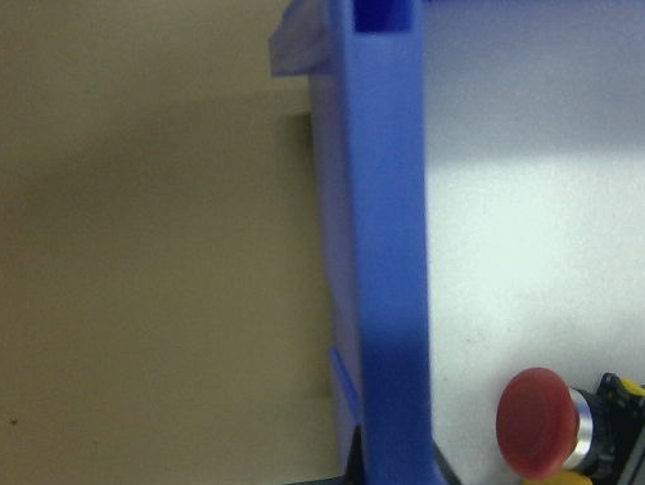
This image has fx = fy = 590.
need distance point (303, 309) to point (30, 338)
(Unit: m)
about 0.125 meters
Estimate the distance between the camera and point (303, 309). (Unit: m)
about 0.284 meters
What is the distance between point (233, 404) and point (199, 164), measured point to point, in m?
about 0.116 meters
Work out how far point (603, 310) is from point (499, 55). (Unit: m)
about 0.133 meters
Camera distance of point (582, 404), in m?
about 0.258 meters
How far is point (233, 404) from me, looking through this camera, in m?
about 0.290 meters
Point (199, 164) is how far from the camera, in m?
about 0.267 meters
